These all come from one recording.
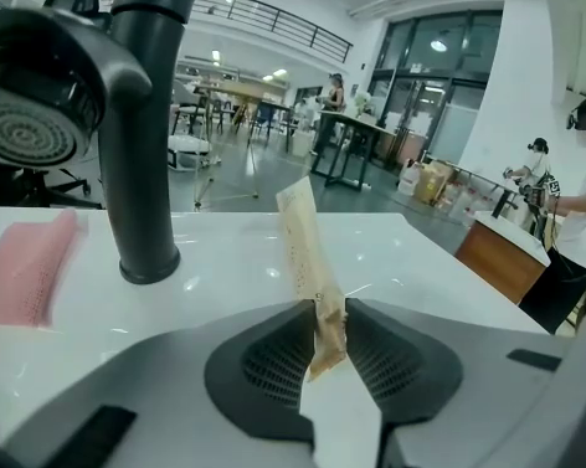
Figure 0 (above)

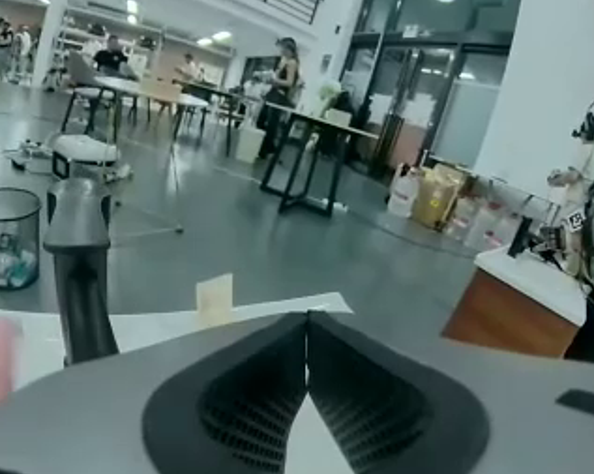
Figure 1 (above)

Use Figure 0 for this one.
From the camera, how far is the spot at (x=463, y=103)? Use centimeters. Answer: roughly 212 cm
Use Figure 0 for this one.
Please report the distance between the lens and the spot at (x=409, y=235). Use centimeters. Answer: roughly 27 cm
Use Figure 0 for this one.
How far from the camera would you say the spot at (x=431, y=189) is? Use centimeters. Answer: roughly 234 cm
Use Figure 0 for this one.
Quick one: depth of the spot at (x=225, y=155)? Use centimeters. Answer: roughly 201 cm
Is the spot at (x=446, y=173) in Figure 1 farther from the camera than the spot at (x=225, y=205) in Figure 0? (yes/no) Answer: yes
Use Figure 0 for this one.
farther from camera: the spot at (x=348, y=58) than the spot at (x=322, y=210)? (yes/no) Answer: yes
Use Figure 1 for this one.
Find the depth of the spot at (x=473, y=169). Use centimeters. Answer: roughly 301 cm
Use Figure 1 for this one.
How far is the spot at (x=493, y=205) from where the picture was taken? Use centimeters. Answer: roughly 257 cm
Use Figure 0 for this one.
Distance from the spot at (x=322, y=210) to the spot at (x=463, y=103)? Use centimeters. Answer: roughly 382 cm
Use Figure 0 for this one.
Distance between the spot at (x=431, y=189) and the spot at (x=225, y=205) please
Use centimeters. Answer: roughly 285 cm
